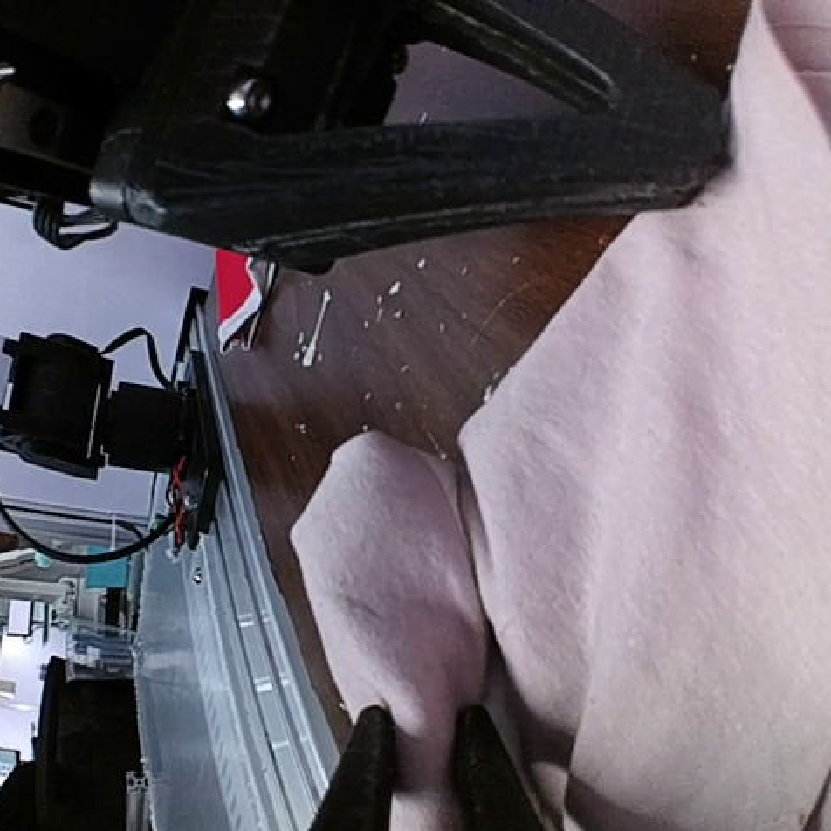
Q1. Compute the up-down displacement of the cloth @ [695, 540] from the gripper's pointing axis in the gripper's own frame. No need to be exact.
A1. 5cm up

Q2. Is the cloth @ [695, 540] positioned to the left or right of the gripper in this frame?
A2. right

